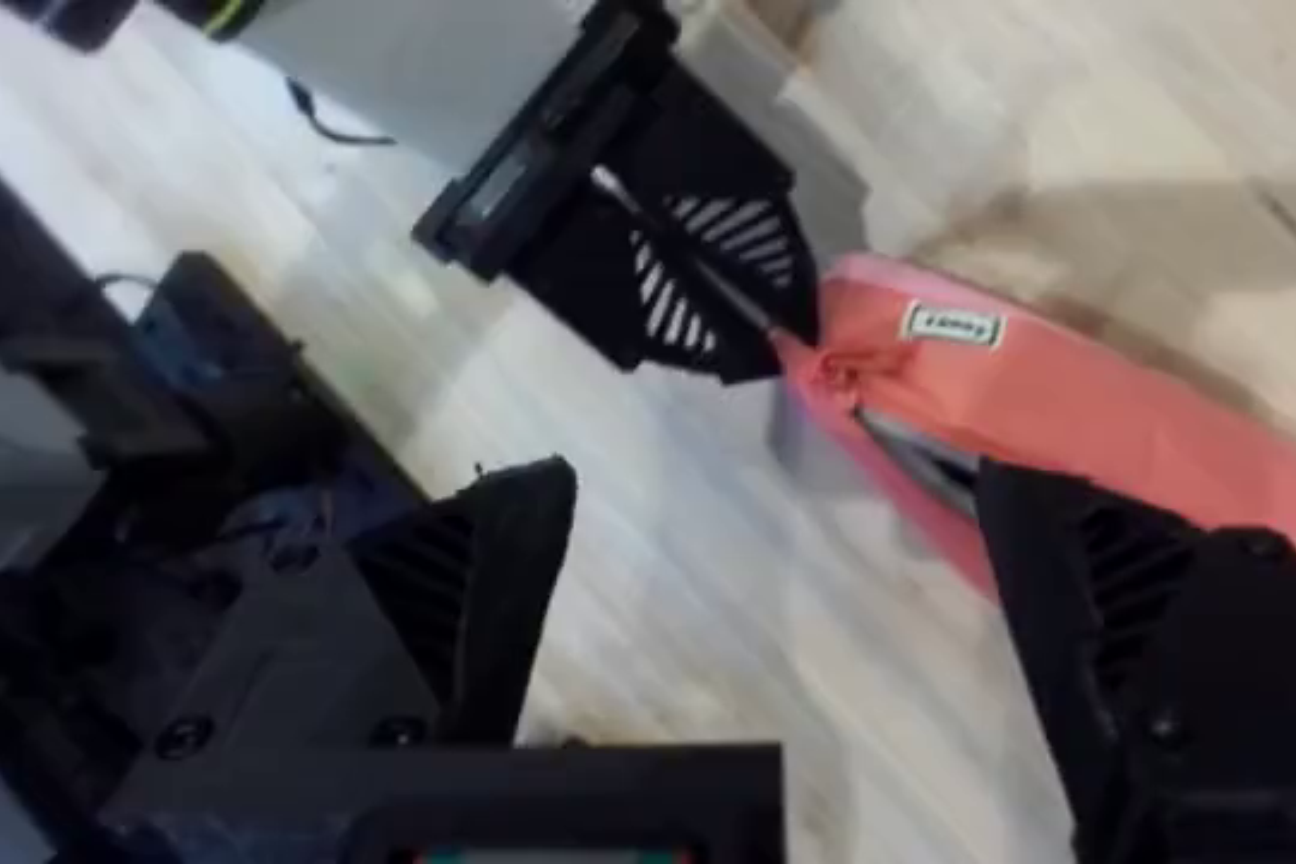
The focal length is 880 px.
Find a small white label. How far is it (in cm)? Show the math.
Position in the image: (932, 322)
Opposite edges: (906, 319), (1001, 330)
Size in the image = √((1001 − 906)² + (330 − 319)²) = 96 px
True size ≈ 3.5 cm
Distance from the camera = focal length × true size / size in the image = 880 × 3.5 / 96 = 32.1 cm
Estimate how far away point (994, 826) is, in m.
0.417
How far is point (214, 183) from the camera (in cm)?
46.1
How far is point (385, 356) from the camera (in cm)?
45.6
